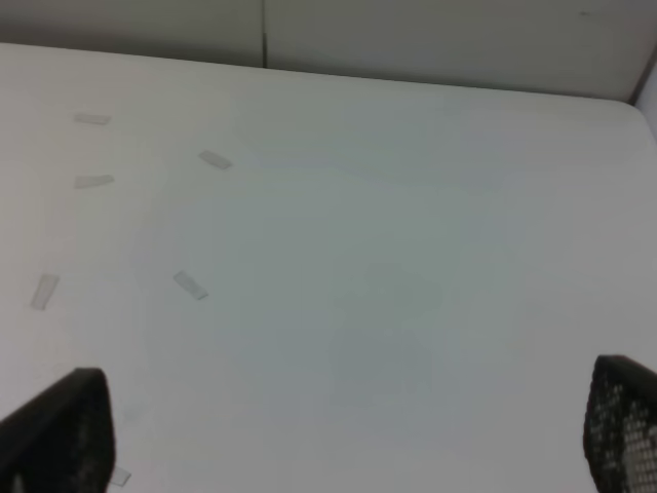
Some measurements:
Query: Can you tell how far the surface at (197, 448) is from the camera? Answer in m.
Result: I'd estimate 0.385 m.
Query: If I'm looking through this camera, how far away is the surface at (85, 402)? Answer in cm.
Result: It's 10.3 cm away.
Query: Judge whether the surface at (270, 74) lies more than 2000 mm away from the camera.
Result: No
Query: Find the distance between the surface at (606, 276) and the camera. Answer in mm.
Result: I'd say 507 mm.
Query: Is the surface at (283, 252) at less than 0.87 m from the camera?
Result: Yes
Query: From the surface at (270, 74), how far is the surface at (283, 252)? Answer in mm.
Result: It comes to 255 mm.
